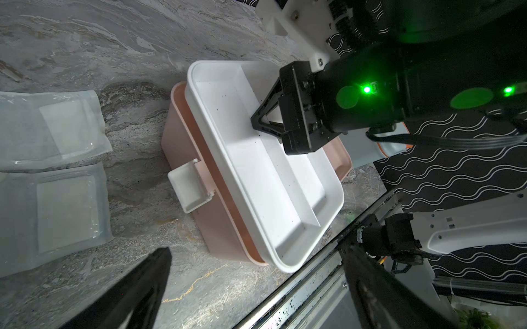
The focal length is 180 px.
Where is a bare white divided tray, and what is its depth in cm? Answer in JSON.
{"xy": [286, 191], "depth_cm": 23.5}
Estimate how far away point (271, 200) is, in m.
0.216
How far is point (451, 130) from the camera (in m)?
0.530
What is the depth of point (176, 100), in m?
0.200
